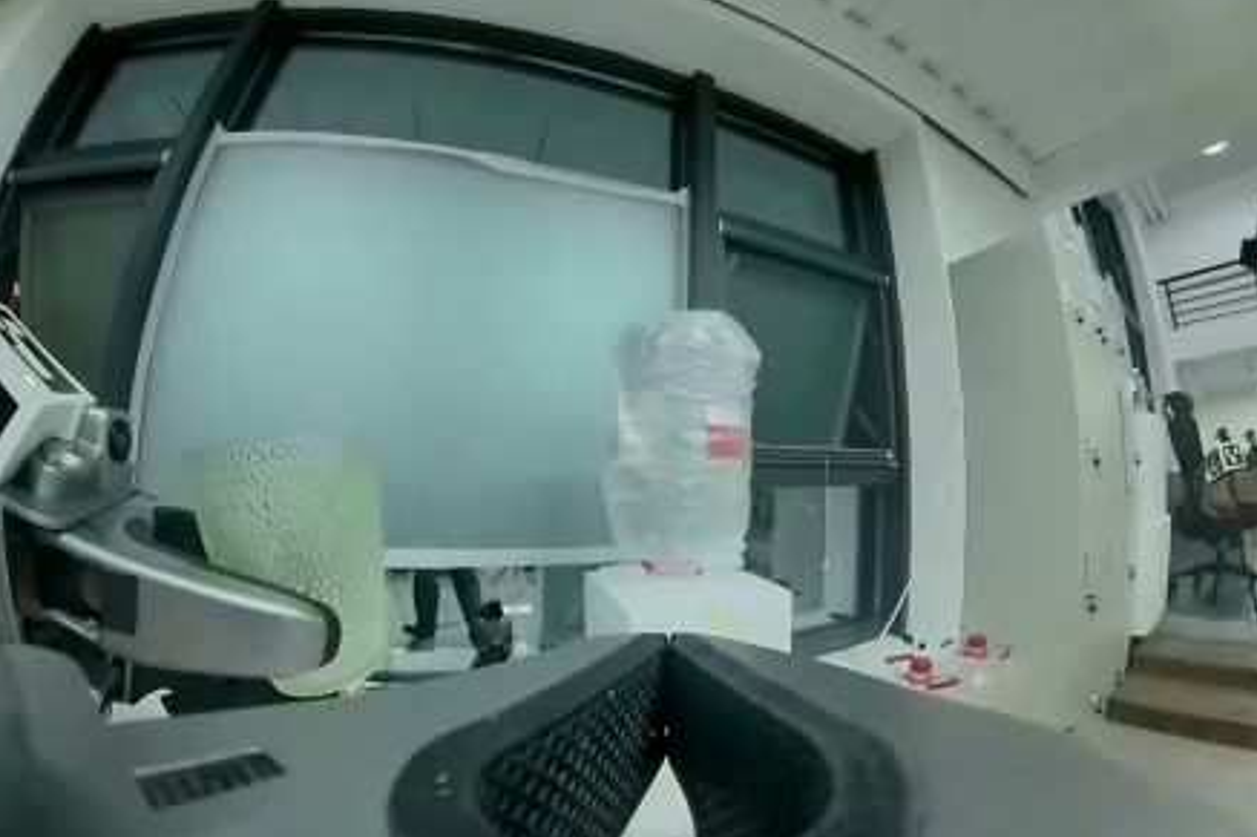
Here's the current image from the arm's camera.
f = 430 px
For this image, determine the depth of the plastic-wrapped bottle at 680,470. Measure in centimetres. 69.7 centimetres.
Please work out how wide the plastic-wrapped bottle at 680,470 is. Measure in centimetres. 23.0 centimetres.
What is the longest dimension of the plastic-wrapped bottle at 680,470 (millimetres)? 437 millimetres.
